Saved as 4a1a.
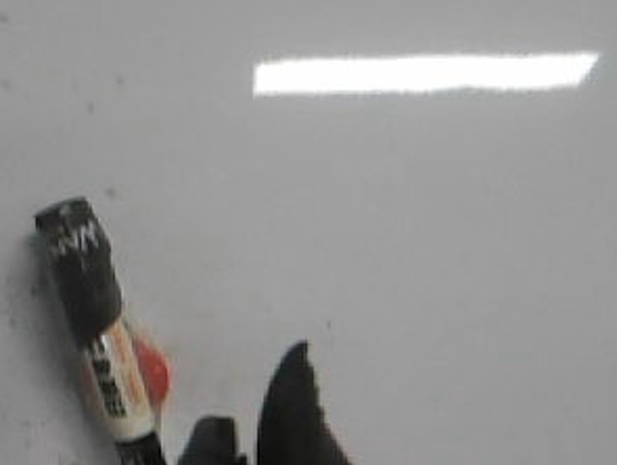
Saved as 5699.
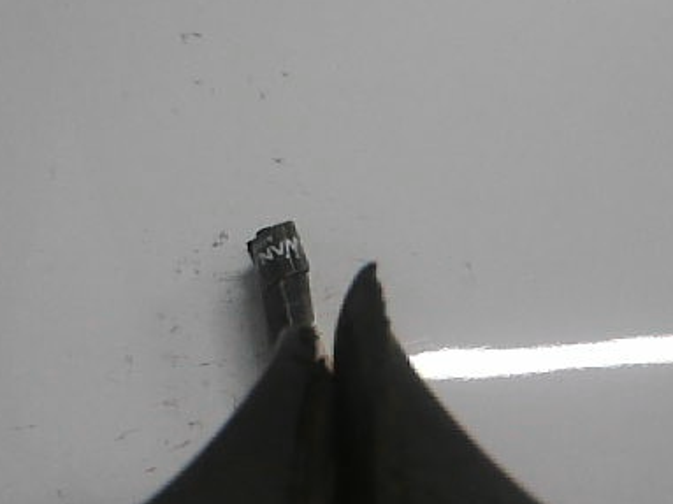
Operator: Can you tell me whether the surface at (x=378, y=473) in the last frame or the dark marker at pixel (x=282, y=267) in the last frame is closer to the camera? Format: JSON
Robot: {"result": "surface at (x=378, y=473) in the last frame"}
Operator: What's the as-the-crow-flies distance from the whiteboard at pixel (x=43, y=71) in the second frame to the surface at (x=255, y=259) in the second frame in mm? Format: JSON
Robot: {"result_mm": 131}
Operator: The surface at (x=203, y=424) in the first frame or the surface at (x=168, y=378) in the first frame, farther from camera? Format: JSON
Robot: {"result": "surface at (x=168, y=378) in the first frame"}
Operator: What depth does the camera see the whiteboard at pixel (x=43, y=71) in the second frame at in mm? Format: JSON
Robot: {"result_mm": 368}
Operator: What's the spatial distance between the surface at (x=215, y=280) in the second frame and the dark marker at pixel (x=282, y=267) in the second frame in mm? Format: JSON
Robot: {"result_mm": 41}
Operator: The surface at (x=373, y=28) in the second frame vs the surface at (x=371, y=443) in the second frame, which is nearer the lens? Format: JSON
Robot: {"result": "surface at (x=371, y=443) in the second frame"}
